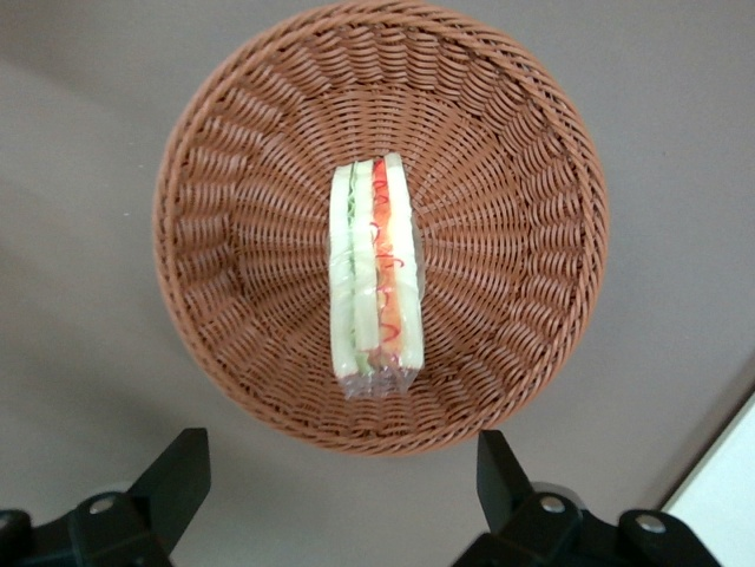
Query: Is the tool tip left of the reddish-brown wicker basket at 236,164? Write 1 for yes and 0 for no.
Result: 0
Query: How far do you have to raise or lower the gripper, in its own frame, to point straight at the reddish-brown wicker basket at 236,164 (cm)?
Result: up by 11.2
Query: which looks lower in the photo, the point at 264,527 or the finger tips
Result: the point at 264,527
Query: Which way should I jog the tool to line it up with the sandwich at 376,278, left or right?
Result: right
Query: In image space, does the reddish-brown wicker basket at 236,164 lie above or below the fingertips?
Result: above
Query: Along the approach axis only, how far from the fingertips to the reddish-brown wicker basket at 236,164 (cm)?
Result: 18.0
